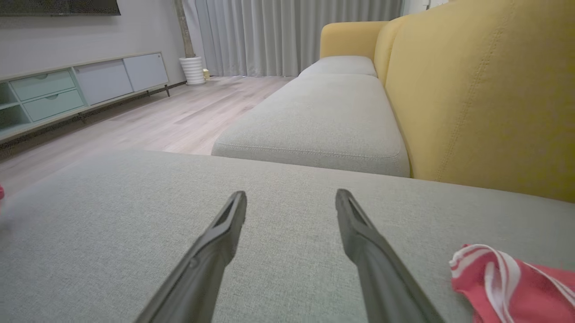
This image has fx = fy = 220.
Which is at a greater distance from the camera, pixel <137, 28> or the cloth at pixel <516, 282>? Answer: Pixel <137, 28>
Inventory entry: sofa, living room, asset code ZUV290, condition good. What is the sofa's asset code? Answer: ZUV290
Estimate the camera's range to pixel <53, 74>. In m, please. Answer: 1.6 m
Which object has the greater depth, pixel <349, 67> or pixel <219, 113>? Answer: Pixel <219, 113>
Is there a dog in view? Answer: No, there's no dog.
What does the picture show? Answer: A gripper's two fingers reach over a grey sofa seat with a yellow back in a living room, with a red and white cloth at the right and a low cabinet at the left.
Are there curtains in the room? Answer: Yes, grey curtains hang at the back of the room.
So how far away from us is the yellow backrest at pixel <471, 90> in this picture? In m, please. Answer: 0.4 m
